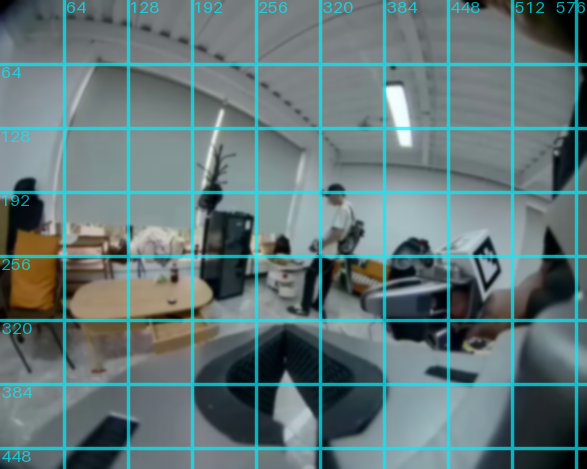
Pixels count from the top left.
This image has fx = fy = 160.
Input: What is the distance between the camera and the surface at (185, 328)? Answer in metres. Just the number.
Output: 0.78
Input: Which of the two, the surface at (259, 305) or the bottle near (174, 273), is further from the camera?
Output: surface at (259, 305)
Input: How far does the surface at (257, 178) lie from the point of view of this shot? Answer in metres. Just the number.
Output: 2.45
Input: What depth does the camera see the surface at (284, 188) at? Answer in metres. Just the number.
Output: 2.96
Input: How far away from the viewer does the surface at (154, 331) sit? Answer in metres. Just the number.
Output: 0.61
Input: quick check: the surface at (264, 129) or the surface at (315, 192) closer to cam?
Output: surface at (264, 129)
